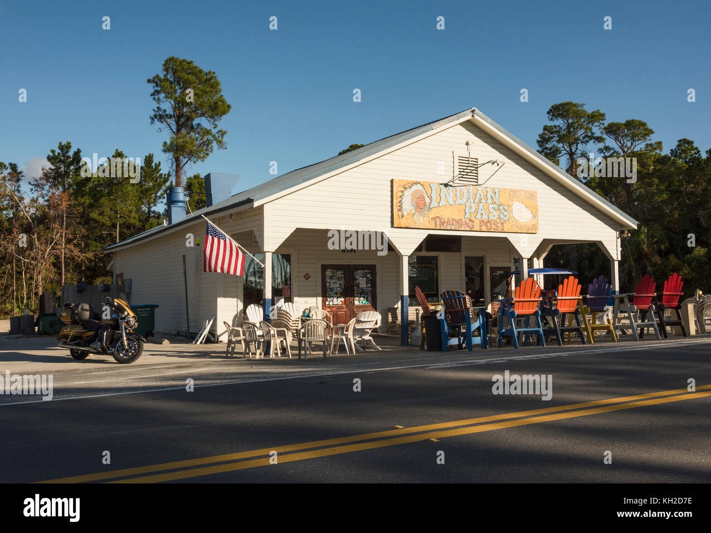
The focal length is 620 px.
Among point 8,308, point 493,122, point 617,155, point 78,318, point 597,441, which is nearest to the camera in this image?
point 597,441

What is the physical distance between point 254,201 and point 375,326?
418cm

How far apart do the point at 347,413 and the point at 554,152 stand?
40.6m

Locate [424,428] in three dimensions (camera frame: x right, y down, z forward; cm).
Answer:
(66, 155, 593)

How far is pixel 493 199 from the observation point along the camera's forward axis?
17361 millimetres

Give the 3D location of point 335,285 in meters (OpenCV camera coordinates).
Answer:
(-0.62, 0.59, 19.44)

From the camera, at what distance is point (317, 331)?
42.2ft

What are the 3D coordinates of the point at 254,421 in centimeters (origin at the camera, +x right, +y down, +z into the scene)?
(-104, 160, 640)

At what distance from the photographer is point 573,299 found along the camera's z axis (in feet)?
45.9

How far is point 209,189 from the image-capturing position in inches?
949

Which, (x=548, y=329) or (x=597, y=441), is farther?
(x=548, y=329)

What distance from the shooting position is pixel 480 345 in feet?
46.7

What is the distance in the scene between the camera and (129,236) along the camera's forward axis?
125ft

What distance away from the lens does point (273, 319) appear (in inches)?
535

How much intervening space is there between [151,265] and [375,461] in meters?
19.3

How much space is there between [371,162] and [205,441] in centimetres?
1089

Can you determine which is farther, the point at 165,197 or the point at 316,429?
the point at 165,197

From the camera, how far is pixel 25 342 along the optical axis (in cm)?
1958

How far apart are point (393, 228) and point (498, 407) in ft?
30.1

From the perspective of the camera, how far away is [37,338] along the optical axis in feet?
69.8

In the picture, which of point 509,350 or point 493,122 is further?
point 493,122

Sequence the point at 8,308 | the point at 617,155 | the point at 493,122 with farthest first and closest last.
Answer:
the point at 617,155 > the point at 8,308 > the point at 493,122
